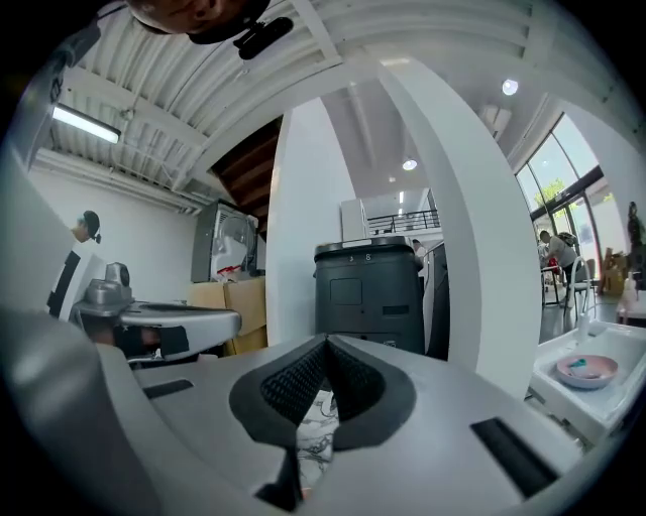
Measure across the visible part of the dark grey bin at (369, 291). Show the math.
Real size ≈ 54.3 cm
Opposite edges: (315, 293), (422, 293)
Size in pixels = 422 - 315 = 107 px
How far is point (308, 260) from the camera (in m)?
1.138
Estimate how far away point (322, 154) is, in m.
1.739
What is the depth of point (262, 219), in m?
2.504
